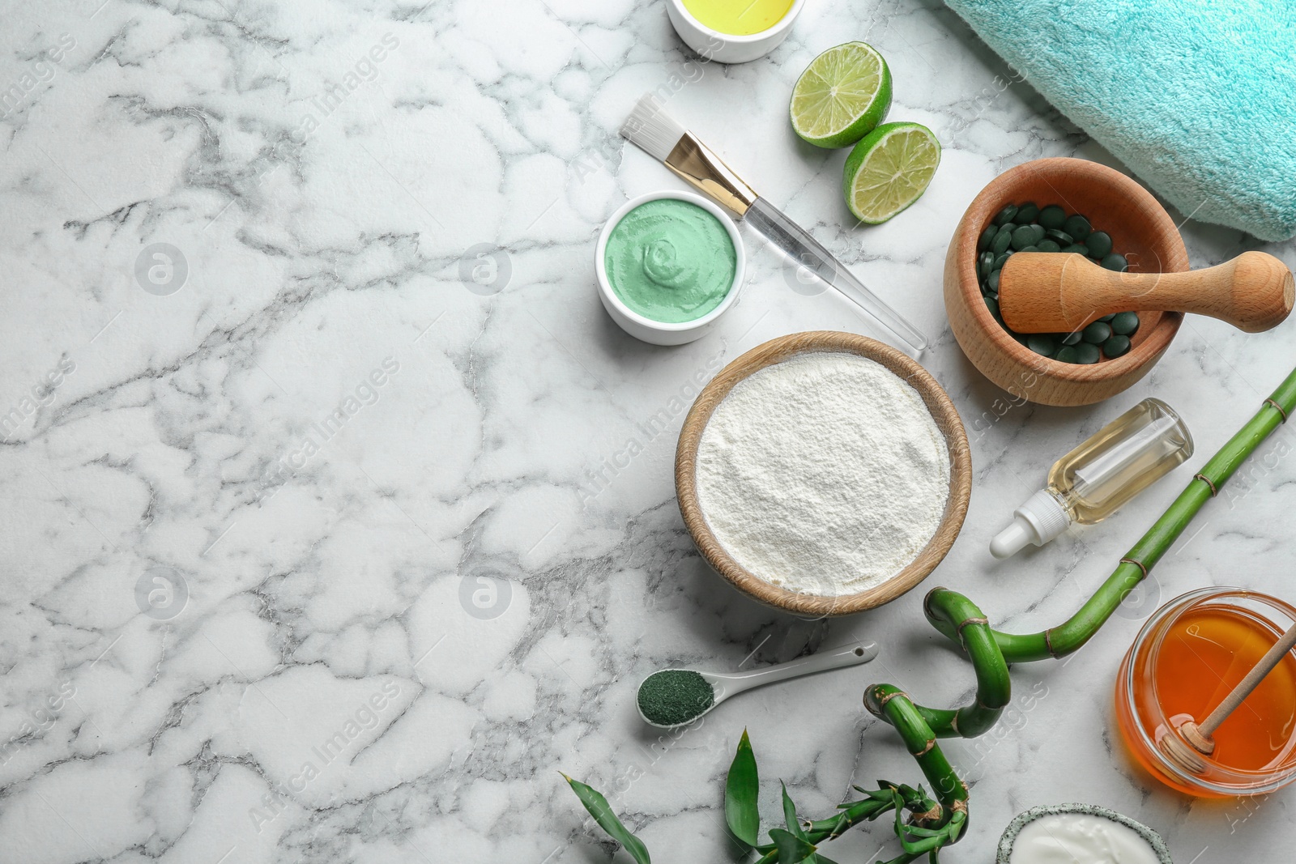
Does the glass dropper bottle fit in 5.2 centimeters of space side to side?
Yes
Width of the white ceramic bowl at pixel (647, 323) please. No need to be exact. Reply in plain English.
Close to 7 centimeters.
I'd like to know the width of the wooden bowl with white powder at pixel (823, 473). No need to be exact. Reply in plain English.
Maybe 13 centimeters.
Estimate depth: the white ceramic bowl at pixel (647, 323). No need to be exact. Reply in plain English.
I'd say 54 centimeters.
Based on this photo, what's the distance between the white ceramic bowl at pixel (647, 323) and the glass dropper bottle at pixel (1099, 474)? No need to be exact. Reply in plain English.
Roughly 22 centimeters.
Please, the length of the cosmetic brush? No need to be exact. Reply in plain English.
Probably 18 centimeters.
